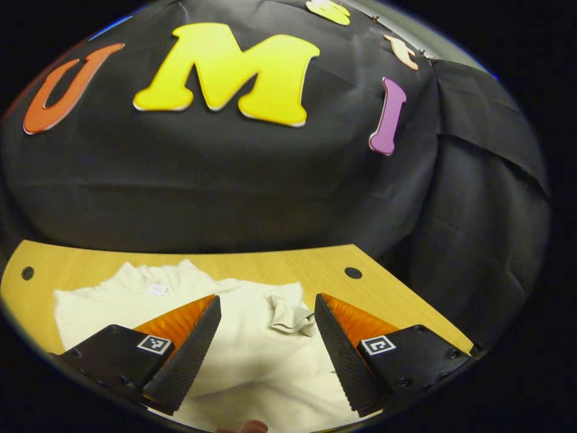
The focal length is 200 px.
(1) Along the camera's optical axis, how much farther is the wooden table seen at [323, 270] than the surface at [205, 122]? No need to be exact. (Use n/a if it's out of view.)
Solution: 16 centimeters
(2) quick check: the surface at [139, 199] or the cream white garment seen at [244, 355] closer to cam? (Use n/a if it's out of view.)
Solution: the cream white garment seen at [244, 355]
